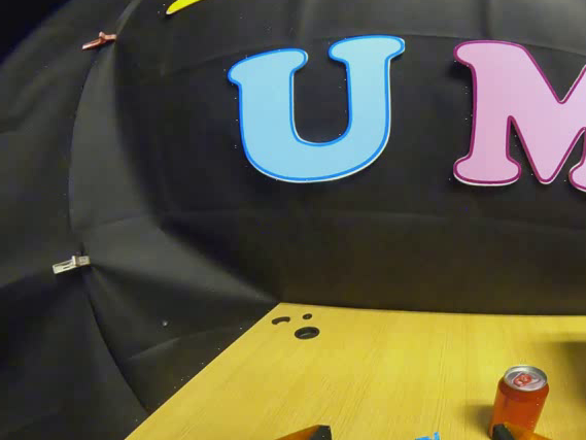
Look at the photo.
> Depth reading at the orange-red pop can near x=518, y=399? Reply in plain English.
The image puts the orange-red pop can near x=518, y=399 at a depth of 23.4 centimeters.
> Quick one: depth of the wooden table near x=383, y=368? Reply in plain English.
The camera is separated from the wooden table near x=383, y=368 by 47.4 centimeters.
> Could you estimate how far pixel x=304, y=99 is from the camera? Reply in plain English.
The range from the camera to pixel x=304, y=99 is 57.0 centimeters.
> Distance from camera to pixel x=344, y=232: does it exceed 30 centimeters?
yep
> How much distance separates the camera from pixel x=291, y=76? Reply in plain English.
The distance from the camera to pixel x=291, y=76 is 56.5 centimeters.
